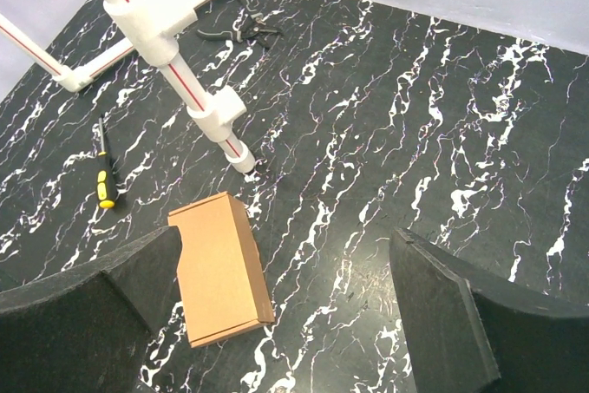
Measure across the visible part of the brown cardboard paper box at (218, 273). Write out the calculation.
Actual span ≈ 18.4 cm
Edge pixels: (200, 200), (233, 335)
Span in the image = √((233 − 200)² + (335 − 200)²) = 139 px
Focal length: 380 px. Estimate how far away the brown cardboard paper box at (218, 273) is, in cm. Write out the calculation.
Distance = focal length × actual span ÷ span in the image = 380 × 18.4 ÷ 139 = 50.3 cm
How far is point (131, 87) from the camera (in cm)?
69.9
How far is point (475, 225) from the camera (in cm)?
49.2
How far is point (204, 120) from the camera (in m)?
0.43
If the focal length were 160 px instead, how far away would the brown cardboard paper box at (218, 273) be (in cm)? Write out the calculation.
Distance = focal length × actual span ÷ span in the image = 160 × 18.4 ÷ 139 = 21.2 cm
